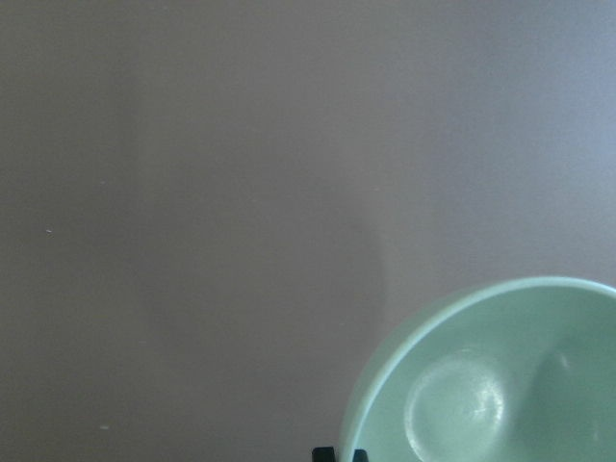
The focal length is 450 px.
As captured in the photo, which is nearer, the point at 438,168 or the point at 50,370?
the point at 50,370

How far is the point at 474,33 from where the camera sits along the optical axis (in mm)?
286

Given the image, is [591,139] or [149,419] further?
[591,139]

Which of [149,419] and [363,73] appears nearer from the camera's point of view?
[149,419]

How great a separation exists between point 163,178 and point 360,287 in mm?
129

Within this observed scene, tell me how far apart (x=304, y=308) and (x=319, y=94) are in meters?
0.126

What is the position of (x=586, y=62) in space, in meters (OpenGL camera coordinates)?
(0.189, 0.117, -0.303)

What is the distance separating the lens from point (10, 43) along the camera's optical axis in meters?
0.232

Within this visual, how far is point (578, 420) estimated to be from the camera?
196mm

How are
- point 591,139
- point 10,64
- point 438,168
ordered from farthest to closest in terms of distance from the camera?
point 591,139 > point 438,168 > point 10,64

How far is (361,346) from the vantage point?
265 mm

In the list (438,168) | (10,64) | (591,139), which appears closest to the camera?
(10,64)

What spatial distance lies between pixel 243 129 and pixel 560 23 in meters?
0.227

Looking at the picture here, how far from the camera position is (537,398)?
0.673 ft

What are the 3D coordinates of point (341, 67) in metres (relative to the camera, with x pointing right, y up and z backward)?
(0.020, 0.099, -0.268)

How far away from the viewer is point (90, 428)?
0.234 meters

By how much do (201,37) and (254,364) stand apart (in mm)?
187

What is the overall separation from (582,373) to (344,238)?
13.5 centimetres

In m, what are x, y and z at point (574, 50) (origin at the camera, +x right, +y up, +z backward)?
(0.179, 0.124, -0.301)

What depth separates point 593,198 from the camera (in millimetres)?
301

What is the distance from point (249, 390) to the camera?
0.251m

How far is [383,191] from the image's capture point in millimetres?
271

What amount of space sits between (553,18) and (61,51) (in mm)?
306
